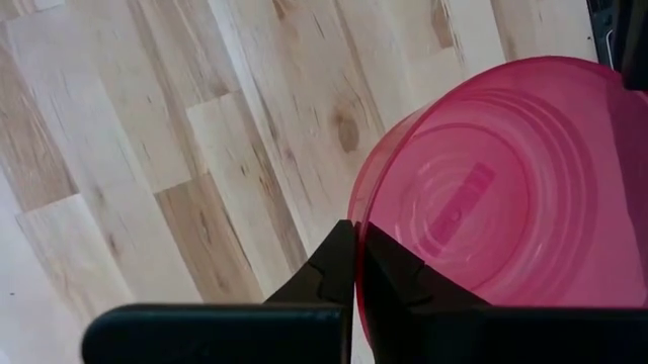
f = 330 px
Q: Of the spot at pixel (486, 20) and the spot at pixel (362, 232), which sits deeper in the scene?
A: the spot at pixel (486, 20)
Q: Nearer to camera: the spot at pixel (170, 173), or the spot at pixel (536, 176)?
A: the spot at pixel (536, 176)
Q: Need depth of the spot at pixel (417, 275) from the camera.
A: roughly 69 mm
Q: What's the range from the camera to the spot at pixel (485, 190)?
A: roughly 131 mm
Q: How far away from the viewer does the spot at pixel (191, 174) sit?
A: roughly 245 mm
